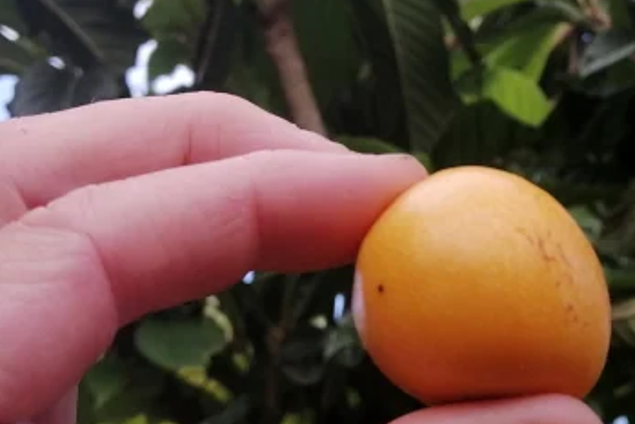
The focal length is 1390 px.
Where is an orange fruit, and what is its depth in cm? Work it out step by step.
Position in the image: (481, 292)
Endpoints: (361, 248), (608, 337)
Apparent size = sqrt((608 - 361)**2 + (337 - 248)**2) = 263 px
True size ~ 3.8 cm
Depth = focal length * true size / apparent size = 1390 * 3.8 / 263 = 20.1 cm
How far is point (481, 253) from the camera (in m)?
0.199
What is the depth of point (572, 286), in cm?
20.0
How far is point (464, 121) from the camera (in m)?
0.290
